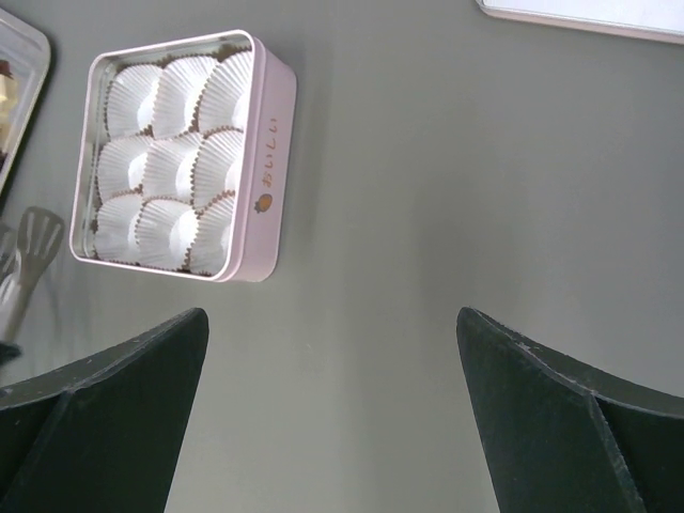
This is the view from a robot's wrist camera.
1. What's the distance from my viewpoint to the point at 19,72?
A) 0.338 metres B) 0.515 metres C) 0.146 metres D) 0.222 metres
B
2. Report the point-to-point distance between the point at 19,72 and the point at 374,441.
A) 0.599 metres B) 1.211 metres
A
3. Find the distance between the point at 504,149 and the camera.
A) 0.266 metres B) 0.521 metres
A
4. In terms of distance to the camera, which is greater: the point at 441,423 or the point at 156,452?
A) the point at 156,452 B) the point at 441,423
B
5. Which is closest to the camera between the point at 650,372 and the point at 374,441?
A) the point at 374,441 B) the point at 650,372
B
